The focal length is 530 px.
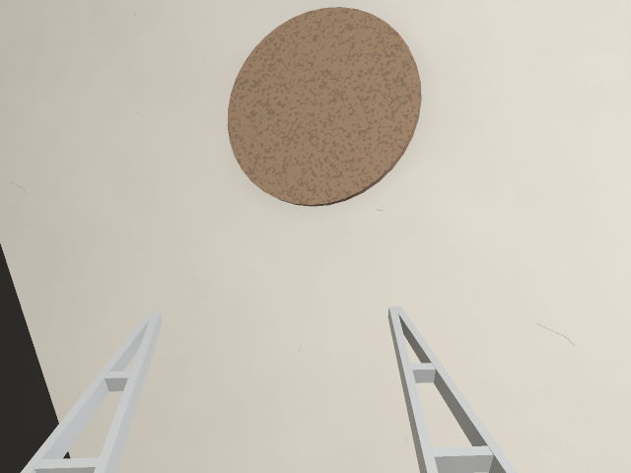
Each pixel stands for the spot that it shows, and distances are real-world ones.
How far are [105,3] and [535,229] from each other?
0.885ft

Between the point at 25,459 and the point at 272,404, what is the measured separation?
155.2 cm

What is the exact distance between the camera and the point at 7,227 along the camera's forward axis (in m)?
0.317

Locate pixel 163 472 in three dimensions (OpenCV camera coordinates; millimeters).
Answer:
(-73, 114, 257)

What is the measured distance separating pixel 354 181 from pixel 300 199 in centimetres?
2.7

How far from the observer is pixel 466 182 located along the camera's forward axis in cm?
22.4

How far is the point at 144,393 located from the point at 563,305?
198 millimetres

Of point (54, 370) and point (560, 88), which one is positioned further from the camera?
point (54, 370)

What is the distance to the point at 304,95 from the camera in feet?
0.829

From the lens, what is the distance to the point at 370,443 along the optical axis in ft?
0.732

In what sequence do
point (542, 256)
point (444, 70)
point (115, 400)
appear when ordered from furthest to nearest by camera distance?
point (115, 400), point (444, 70), point (542, 256)

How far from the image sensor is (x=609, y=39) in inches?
8.31

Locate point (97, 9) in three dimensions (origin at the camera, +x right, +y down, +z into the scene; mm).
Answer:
(-129, -134, 315)

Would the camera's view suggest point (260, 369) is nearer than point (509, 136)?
No

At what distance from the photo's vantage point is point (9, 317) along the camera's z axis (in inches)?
61.53

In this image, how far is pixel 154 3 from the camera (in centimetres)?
30.0

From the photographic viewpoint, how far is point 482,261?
21.7 centimetres

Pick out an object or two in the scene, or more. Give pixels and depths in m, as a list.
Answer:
- coaster [324,106]: 0.248 m
